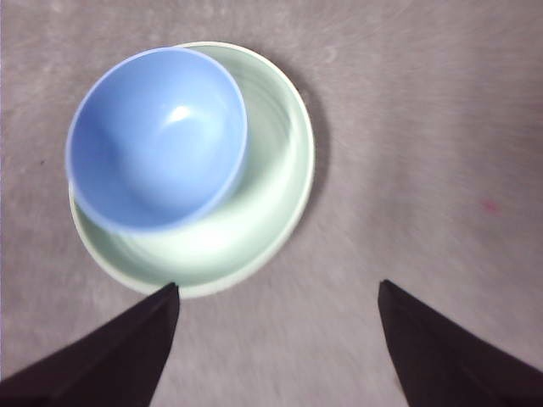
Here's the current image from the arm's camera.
Of the two, the blue bowl @ column 157, row 136 and the spot at column 233, row 347, the farther is the blue bowl @ column 157, row 136.
Of the two, the spot at column 277, row 33 and the spot at column 405, row 354, the farther is the spot at column 277, row 33.
Of the two, the spot at column 114, row 34 and the spot at column 350, row 108, the farther is the spot at column 114, row 34.
Of the two, the spot at column 528, row 201 and the spot at column 142, row 128, the farther is the spot at column 142, row 128.
